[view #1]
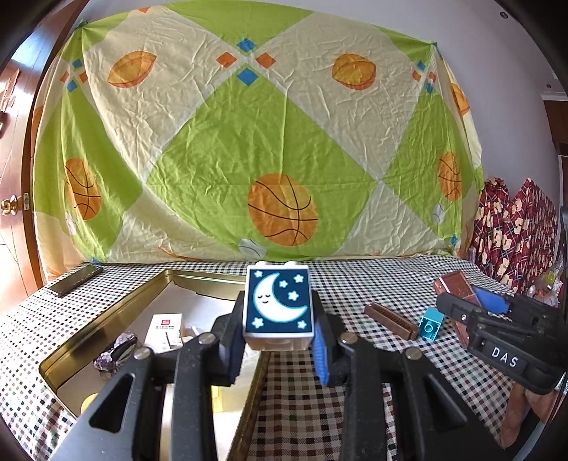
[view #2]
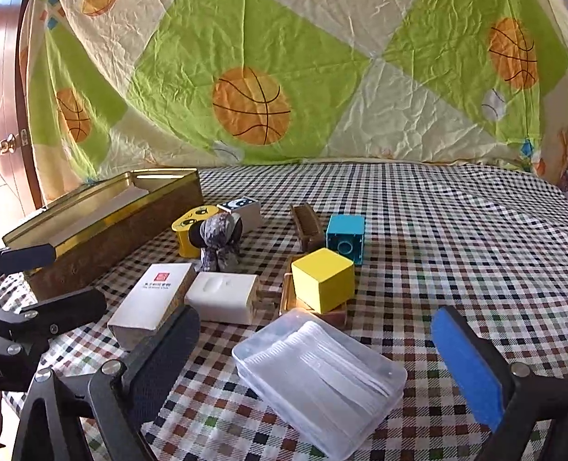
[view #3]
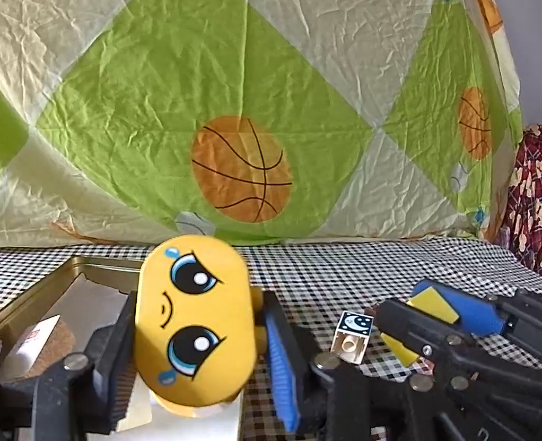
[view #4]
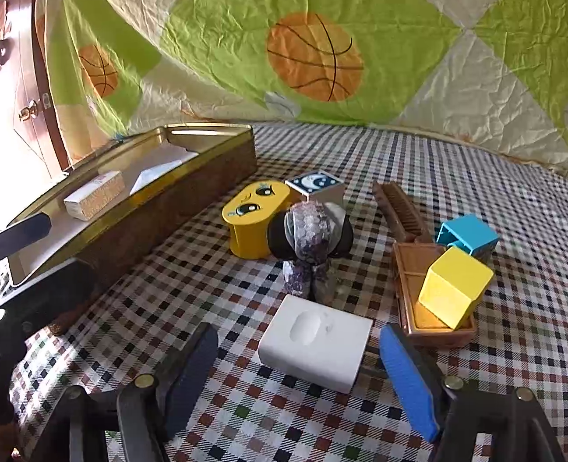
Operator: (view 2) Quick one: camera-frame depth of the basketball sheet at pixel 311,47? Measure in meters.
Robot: Maybe 0.431 m.
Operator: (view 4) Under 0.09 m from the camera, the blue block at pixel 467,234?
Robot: Nope.
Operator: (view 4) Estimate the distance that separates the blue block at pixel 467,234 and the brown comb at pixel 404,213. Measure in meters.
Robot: Estimated: 0.061 m.
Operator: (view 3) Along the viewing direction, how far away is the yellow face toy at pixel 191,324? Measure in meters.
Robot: About 0.094 m.
